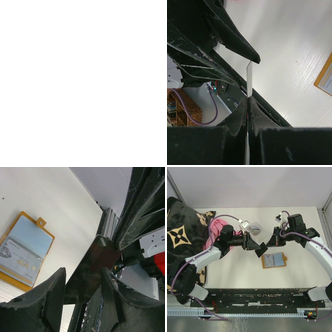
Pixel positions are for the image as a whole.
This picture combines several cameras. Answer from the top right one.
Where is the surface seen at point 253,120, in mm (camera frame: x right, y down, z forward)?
(3, 22, 86)

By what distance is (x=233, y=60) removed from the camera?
522 mm

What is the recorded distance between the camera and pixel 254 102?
0.12 metres

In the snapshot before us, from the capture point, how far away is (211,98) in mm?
674

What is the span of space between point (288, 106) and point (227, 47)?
0.26m

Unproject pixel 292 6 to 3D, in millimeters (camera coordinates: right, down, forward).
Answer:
(98, -173, 337)

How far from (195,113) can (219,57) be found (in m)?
0.34

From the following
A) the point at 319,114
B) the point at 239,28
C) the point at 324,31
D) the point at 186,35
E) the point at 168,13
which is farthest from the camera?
the point at 239,28

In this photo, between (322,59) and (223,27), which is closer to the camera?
(223,27)

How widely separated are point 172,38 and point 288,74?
0.950 ft

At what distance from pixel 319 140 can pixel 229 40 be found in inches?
6.84

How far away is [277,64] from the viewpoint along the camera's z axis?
39.4cm

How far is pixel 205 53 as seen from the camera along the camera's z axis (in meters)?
0.16

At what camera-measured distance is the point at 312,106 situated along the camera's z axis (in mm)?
343

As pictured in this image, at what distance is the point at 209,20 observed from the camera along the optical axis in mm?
181

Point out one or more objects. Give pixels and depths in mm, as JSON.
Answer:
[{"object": "thin card", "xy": [249, 79], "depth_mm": 151}]

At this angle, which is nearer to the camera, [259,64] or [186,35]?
[186,35]

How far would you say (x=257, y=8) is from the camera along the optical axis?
40.8 centimetres
